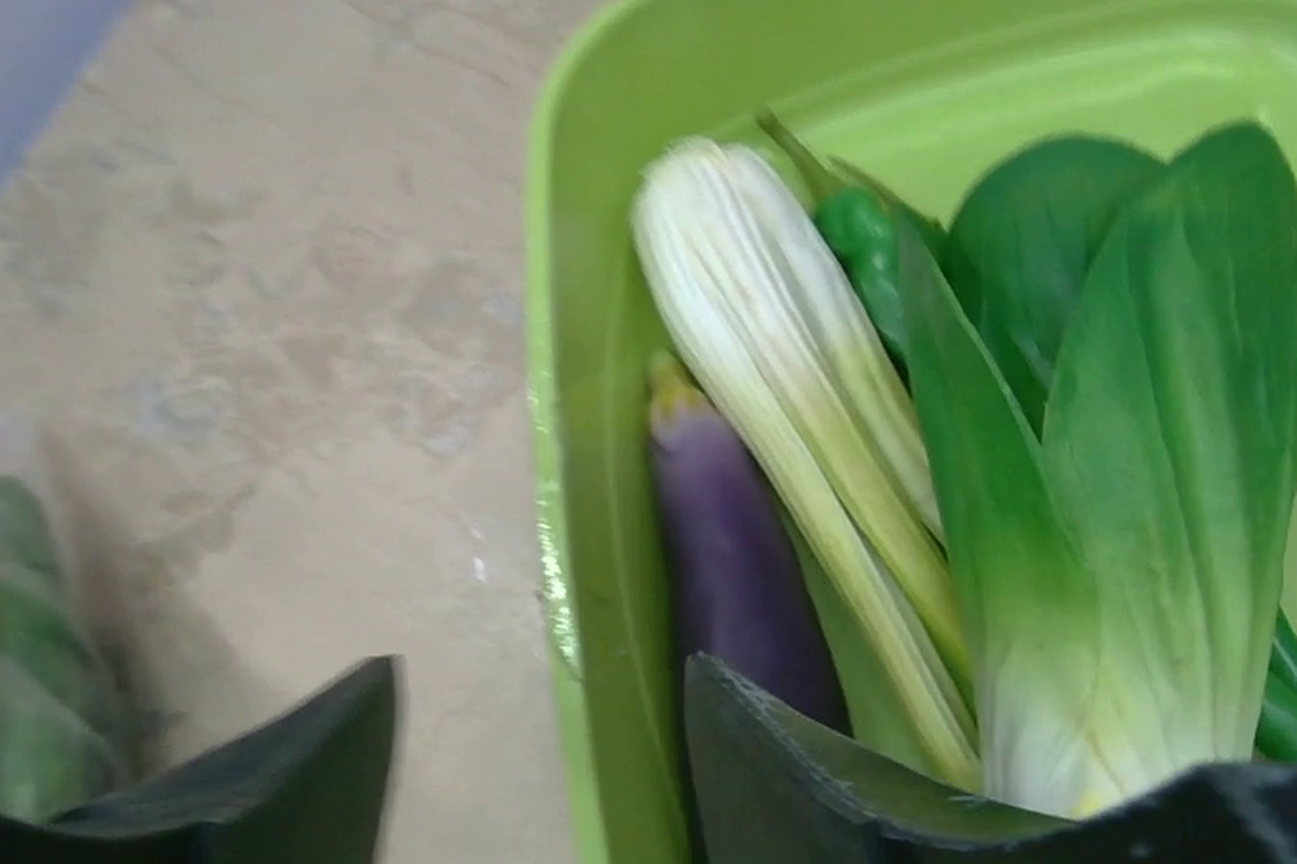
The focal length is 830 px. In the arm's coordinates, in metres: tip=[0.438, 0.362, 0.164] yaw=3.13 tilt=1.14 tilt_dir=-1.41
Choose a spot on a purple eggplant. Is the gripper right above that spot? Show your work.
Purple eggplant: at (746, 615)
Where the gripper would land: (658, 718)
Gap right in the image ≈ 0.027 m
Gap up in the image ≈ 0.027 m
Image right, in the arm's axes = (cos(yaw), sin(yaw)) = (cos(3.13), sin(3.13)) = (-1.000, 0.012)
Image up, in the arm's axes = (-sin(yaw), cos(yaw)) = (-0.012, -1.000)
Move = gap right * image right + gap up * image up = 0.027 * (-1.000, 0.012) + 0.027 * (-0.012, -1.000) = (-0.027, -0.027) m
Target = tip + move = (0.438, 0.362) + (-0.027, -0.027) = (0.411, 0.335) m
Length of the move = sqrt((-0.027)^2 + (-0.027)^2) = 0.038 m
Lined up (within 0.02 m)? 0.038 >= 0.02, so no
